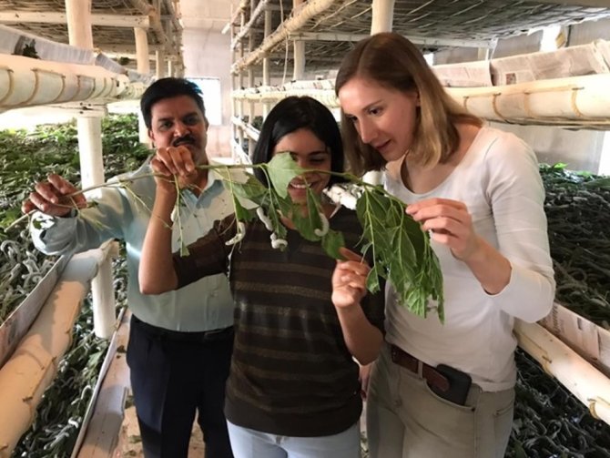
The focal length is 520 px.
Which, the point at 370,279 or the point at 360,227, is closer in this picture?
the point at 370,279

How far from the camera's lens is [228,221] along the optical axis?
1.03m

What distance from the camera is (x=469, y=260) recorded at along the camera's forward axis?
0.68m

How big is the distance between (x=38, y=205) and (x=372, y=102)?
64 cm

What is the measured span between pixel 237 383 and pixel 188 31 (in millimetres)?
12359

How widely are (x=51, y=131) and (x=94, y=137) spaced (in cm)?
267

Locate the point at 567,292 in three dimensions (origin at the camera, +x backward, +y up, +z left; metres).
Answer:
(-1.30, -0.16, -0.66)

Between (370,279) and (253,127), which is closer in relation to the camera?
(370,279)

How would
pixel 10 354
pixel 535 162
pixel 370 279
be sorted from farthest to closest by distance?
pixel 10 354 → pixel 535 162 → pixel 370 279

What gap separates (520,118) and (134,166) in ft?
8.64

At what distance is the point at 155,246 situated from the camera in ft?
3.00

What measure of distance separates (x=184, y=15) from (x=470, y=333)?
1178cm

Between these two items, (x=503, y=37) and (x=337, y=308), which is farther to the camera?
(x=503, y=37)

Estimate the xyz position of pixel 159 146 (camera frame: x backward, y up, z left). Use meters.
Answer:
(-1.29, 0.21, 0.36)

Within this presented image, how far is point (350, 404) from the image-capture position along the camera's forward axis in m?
0.97

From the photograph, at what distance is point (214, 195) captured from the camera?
1.29m

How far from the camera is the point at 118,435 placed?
1.97 m

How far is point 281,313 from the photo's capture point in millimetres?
938

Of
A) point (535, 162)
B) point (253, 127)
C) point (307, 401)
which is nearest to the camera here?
point (535, 162)

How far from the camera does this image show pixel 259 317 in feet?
3.13

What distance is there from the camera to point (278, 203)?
0.65 metres

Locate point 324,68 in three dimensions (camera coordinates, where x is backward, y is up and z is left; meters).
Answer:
(-7.82, 2.42, -0.30)

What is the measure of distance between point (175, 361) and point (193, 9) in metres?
11.3
